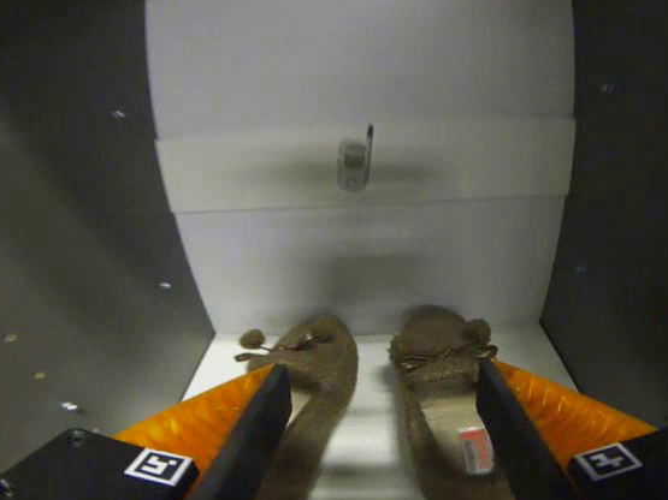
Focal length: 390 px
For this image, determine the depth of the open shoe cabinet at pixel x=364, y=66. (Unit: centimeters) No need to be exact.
It's 25 centimeters away.
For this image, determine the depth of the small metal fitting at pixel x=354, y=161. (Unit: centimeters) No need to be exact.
It's 29 centimeters away.
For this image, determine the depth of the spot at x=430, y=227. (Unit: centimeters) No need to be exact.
It's 32 centimeters away.
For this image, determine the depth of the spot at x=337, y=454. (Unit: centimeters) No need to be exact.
It's 26 centimeters away.
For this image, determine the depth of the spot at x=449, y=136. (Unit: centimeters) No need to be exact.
It's 28 centimeters away.
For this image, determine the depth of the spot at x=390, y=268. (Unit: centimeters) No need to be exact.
It's 35 centimeters away.
